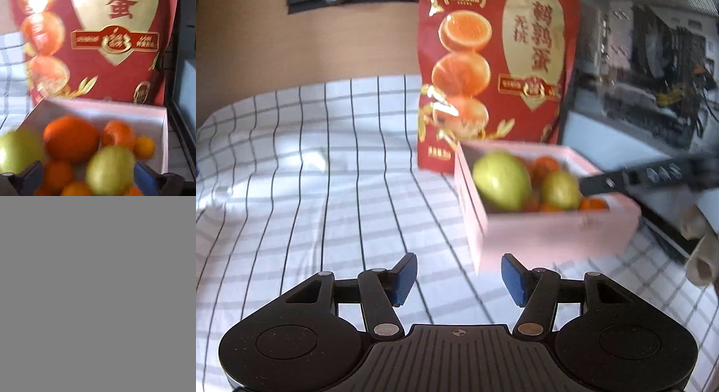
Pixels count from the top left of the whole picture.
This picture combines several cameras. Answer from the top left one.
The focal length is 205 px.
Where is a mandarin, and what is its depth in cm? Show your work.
Pixel: (118, 136)
Endpoints: (102, 131), (136, 137)
Apparent size = sqrt((136 - 102)^2 + (137 - 131)^2) = 35 px
Physical size ≈ 4.6 cm
Depth = focal length * physical size / apparent size = 205 * 4.6 / 35 = 26.9 cm
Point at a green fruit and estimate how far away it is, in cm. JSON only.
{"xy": [110, 169], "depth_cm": 21.6}
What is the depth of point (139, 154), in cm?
27.4
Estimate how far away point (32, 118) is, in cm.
29.9
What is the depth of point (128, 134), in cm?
25.8
